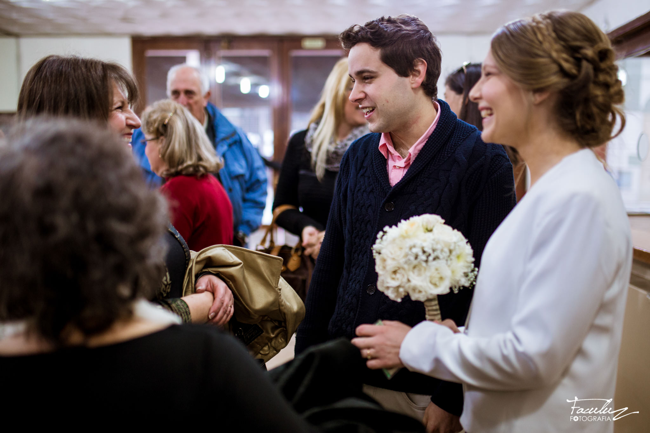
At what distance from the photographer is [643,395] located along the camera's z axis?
207cm

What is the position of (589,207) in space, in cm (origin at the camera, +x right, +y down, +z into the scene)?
(51, -2, 91)

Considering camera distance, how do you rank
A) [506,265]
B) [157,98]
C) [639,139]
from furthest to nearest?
1. [157,98]
2. [639,139]
3. [506,265]

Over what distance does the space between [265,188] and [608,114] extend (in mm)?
2726

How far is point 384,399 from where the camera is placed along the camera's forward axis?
1479mm

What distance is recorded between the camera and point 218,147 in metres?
3.30

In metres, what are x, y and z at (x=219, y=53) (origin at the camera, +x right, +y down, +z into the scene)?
(-1.58, -2.45, 7.05)

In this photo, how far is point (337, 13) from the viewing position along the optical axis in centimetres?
601

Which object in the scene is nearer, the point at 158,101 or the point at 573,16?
the point at 573,16

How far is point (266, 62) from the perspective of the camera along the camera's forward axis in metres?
7.14

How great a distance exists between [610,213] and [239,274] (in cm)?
104

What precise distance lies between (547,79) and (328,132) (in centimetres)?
160

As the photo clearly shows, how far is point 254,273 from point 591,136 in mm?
1045

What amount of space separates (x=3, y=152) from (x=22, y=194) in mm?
99

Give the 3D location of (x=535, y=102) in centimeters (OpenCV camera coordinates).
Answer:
(48, -26, 107)

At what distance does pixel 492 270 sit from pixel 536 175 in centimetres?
27

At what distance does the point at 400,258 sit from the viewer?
3.55 ft

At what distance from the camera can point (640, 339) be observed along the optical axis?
7.14 feet

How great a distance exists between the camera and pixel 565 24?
3.39ft

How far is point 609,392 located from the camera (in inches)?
41.3

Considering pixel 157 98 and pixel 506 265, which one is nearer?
pixel 506 265

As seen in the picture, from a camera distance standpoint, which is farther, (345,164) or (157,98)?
(157,98)

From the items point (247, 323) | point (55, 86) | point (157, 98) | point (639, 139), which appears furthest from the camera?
point (157, 98)
